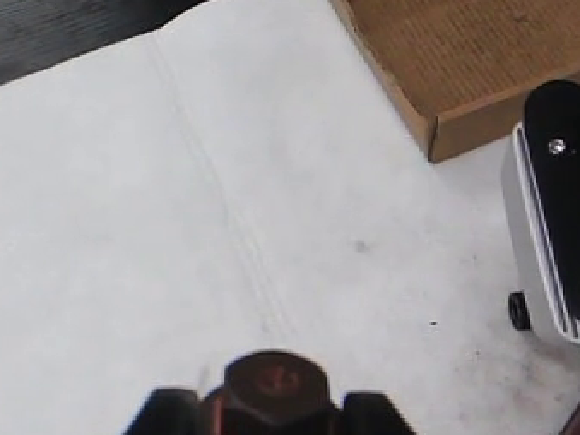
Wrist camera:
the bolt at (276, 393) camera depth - 10.5 centimetres
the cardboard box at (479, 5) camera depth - 50.3 centimetres
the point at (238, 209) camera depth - 44.4 centimetres
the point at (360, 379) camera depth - 39.2 centimetres
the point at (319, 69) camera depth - 48.8 centimetres
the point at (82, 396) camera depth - 39.8 centimetres
